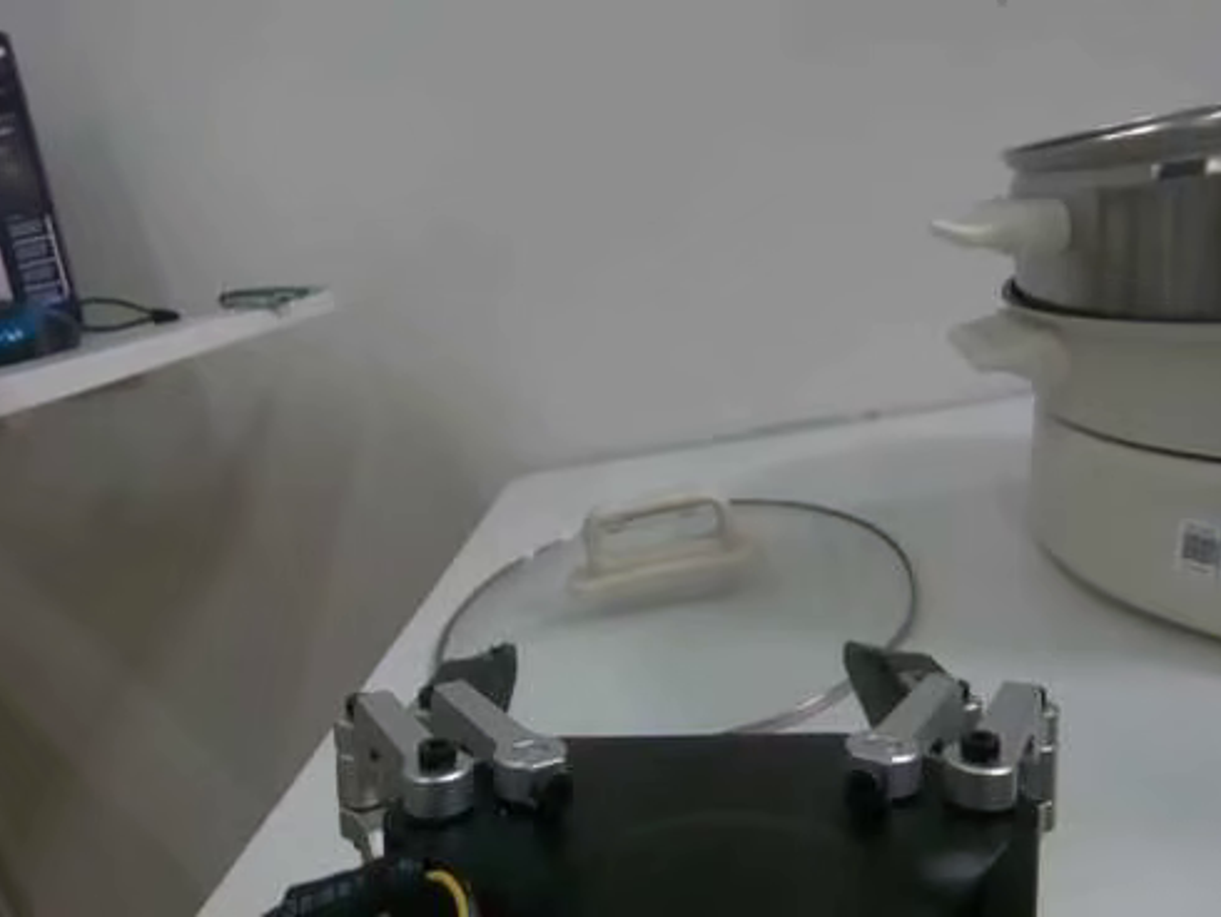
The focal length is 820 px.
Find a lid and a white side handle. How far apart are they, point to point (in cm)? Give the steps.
Lid: pixel (679, 619), depth ~ 48.0 cm
White side handle: pixel (1012, 225), depth ~ 36.8 cm
Difference in the image plane ~ 24.6 cm
Depth difference = 48.0 - 36.8 = 11.2 cm
Straight-line distance = sqrt(difference in the image plane**2 + depth difference**2) = sqrt(24.6**2 + 11.2**2) = 27.0 cm
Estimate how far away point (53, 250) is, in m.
0.713
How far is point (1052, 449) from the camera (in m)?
0.422
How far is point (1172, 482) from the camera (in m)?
0.346
